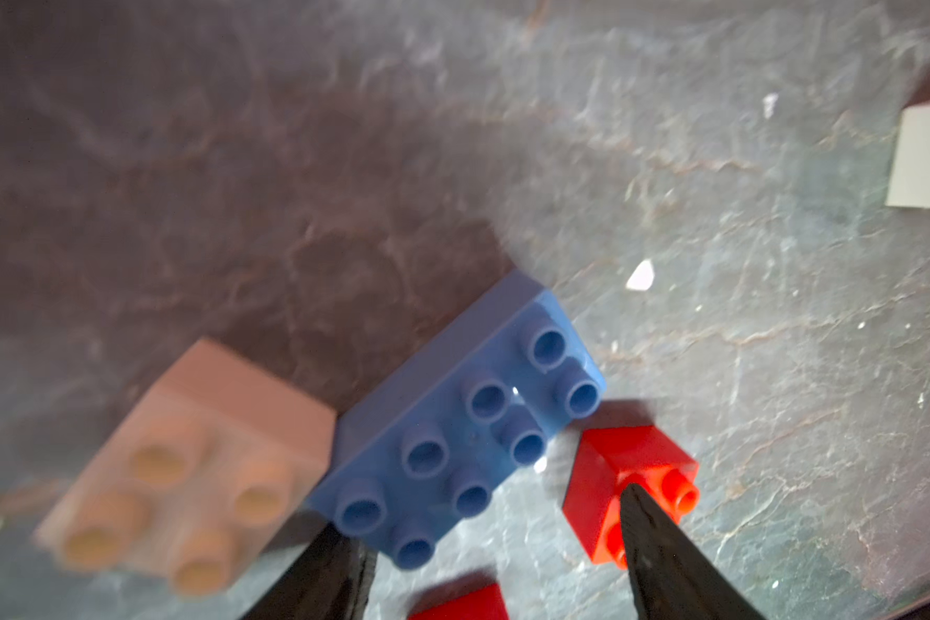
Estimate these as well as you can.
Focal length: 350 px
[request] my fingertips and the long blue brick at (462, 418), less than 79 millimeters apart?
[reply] yes
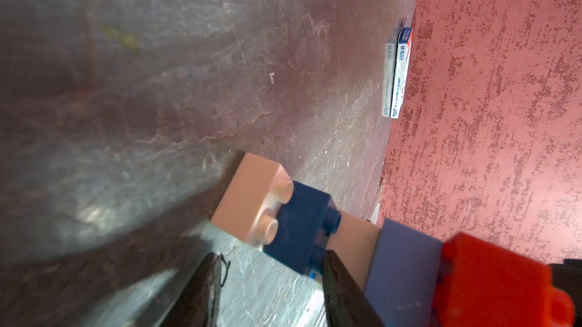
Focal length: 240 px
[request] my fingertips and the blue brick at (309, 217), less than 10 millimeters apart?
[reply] no
